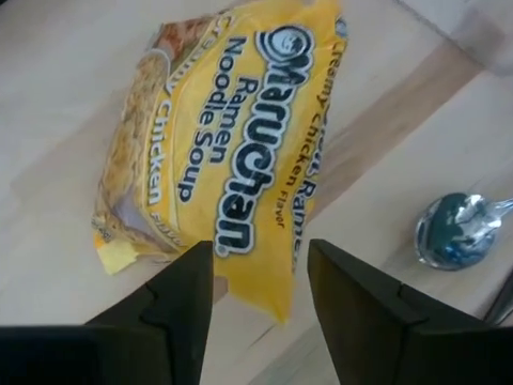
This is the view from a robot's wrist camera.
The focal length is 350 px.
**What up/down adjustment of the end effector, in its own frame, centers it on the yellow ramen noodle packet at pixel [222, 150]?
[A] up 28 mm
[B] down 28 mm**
A

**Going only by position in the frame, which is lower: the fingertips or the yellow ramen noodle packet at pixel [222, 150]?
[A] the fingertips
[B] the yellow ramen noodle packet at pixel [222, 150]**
A

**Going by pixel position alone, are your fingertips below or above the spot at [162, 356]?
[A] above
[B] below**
A

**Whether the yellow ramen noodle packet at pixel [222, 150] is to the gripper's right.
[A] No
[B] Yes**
A

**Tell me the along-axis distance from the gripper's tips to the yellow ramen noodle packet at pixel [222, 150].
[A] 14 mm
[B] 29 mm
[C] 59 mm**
B

